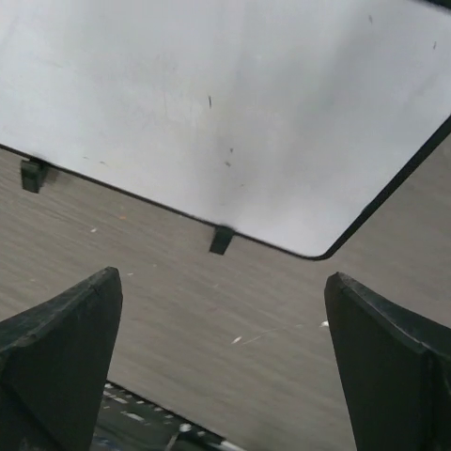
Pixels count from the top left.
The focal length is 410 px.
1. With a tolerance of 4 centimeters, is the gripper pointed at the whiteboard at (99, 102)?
No
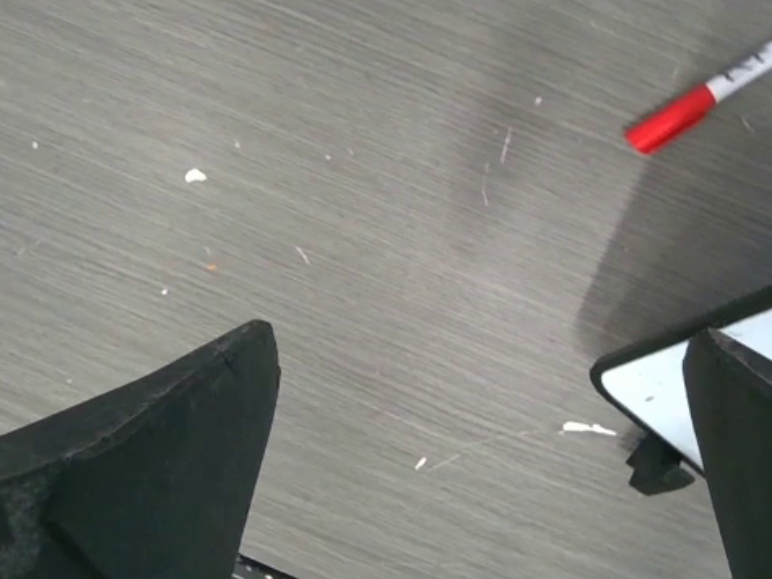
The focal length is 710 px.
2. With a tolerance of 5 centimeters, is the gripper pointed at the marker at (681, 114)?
No
